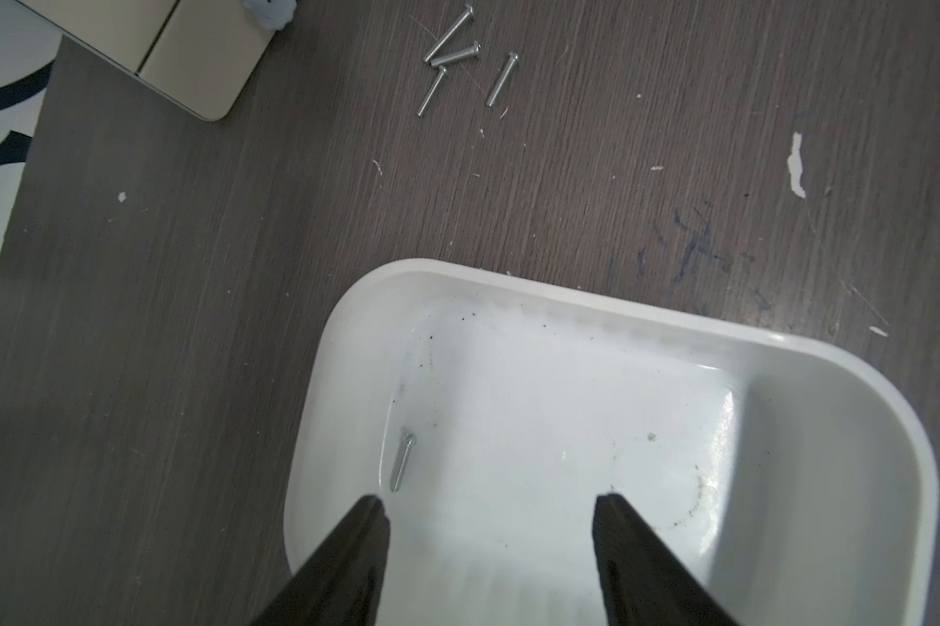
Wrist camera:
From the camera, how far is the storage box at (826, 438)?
approx. 6.3 inches
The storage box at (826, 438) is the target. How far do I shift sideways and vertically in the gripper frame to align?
6.0 inches right; 1.2 inches down
